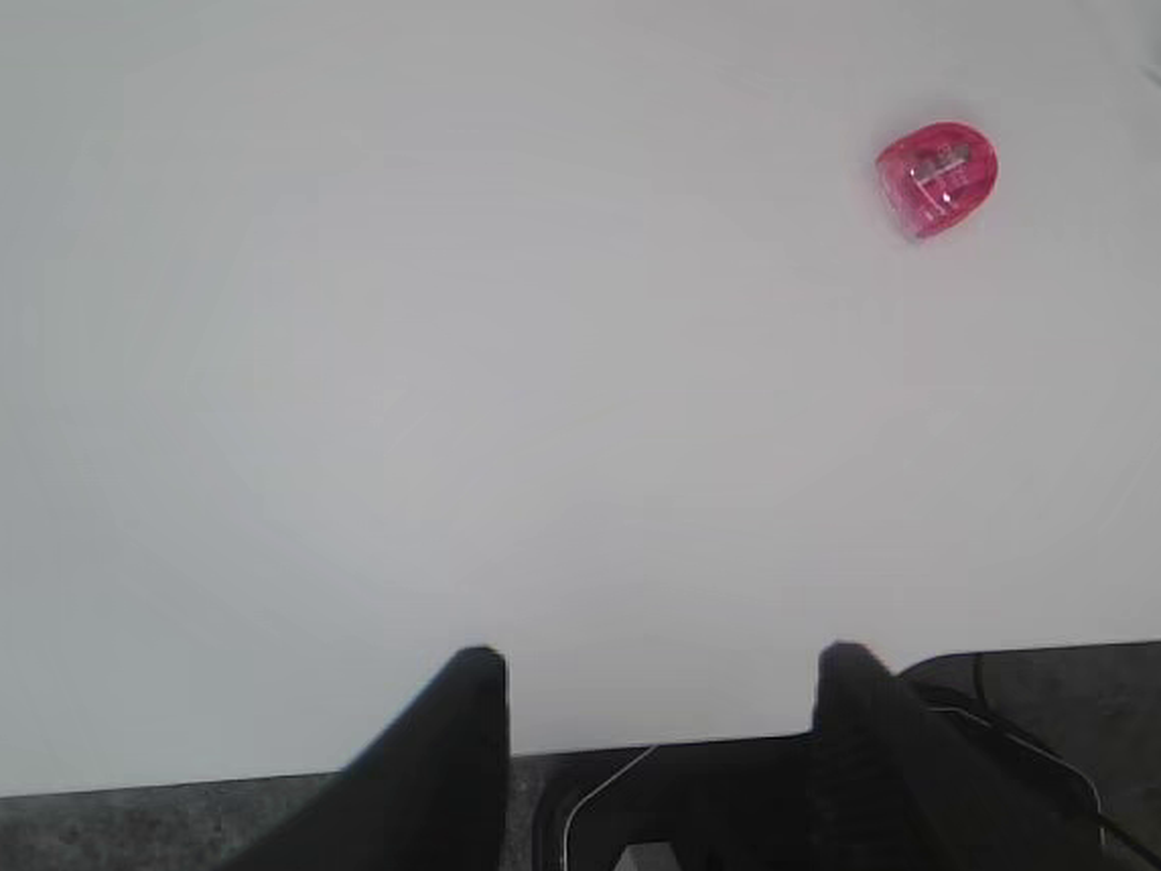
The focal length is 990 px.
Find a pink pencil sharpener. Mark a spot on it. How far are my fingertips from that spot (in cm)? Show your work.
Where the fingertips would meet: at (663, 717), depth ≈ 12.0 cm
Pink pencil sharpener: at (938, 171), depth ≈ 36.8 cm
Forward = object depth − fingertip depth = 36.8 − 12.0 = 24.8 cm
Right of the fingertips ≈ 10.6 cm
Down from the fingertips ≈ -13.6 cm
Total distance = √(forward² + right² + down²) = √(24.8² + 10.6² + (-13.6)²) = 30.2 cm
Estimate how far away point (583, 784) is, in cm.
85.4
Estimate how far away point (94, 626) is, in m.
0.322
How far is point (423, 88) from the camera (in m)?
0.364
